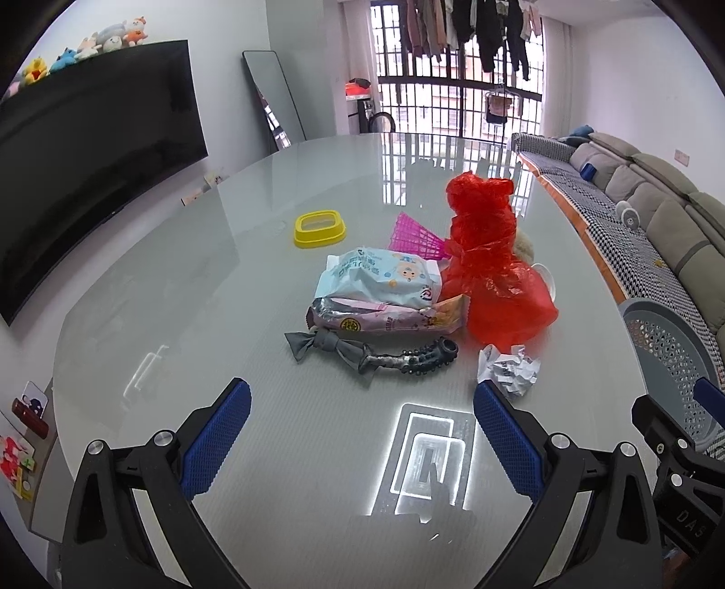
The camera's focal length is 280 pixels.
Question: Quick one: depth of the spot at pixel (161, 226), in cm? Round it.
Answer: 50 cm

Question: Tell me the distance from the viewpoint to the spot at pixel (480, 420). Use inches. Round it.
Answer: 4 in

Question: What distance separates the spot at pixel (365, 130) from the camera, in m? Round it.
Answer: 2.82 m

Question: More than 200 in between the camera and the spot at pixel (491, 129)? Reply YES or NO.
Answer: NO

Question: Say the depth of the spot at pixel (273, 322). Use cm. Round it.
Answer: 26 cm

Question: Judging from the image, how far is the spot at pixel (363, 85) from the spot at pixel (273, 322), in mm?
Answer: 3581 mm

